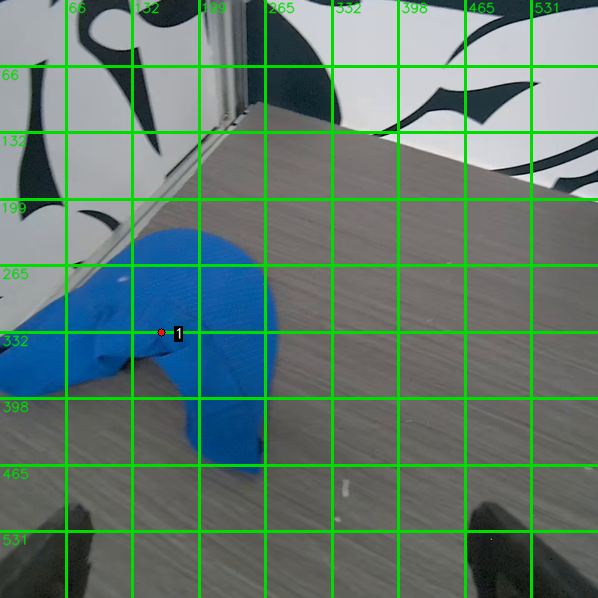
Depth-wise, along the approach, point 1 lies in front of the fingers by 149 mm.
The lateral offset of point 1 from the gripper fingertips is 68 mm left.
